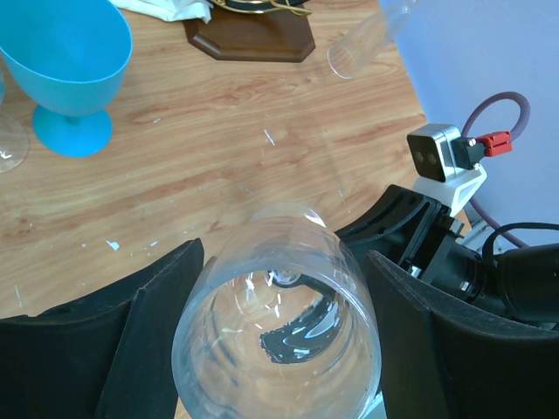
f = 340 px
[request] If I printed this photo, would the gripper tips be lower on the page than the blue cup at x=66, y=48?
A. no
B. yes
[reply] B. yes
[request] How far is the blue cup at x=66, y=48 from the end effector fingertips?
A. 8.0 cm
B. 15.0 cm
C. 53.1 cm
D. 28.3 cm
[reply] D. 28.3 cm
